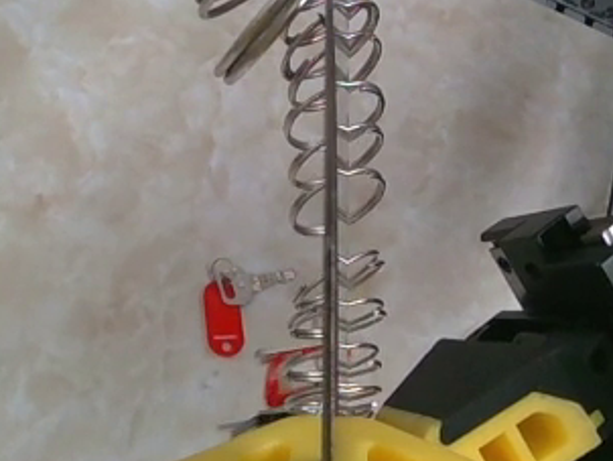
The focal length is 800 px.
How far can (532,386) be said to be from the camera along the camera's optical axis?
194 millimetres

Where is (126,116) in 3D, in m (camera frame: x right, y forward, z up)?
(-0.123, 0.545, 0.078)

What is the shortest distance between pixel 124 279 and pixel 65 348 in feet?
0.175

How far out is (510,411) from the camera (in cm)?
19.3

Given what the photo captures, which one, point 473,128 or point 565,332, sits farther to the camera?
point 473,128

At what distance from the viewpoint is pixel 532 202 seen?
58.9 centimetres

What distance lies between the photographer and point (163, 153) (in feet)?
1.764

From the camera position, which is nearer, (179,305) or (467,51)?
(179,305)

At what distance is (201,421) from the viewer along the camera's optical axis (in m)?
0.460

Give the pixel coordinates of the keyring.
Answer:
[224,317]

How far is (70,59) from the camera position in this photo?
55.6 cm

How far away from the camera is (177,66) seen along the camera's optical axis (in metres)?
0.576

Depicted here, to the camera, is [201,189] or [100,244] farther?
[201,189]

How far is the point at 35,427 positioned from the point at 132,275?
10.3 centimetres

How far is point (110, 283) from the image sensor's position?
0.486 m

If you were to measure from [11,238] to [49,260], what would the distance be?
2.8cm

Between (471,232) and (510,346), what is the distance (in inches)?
14.18

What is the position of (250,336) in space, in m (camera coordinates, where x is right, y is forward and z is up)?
(-0.033, 0.490, -0.063)
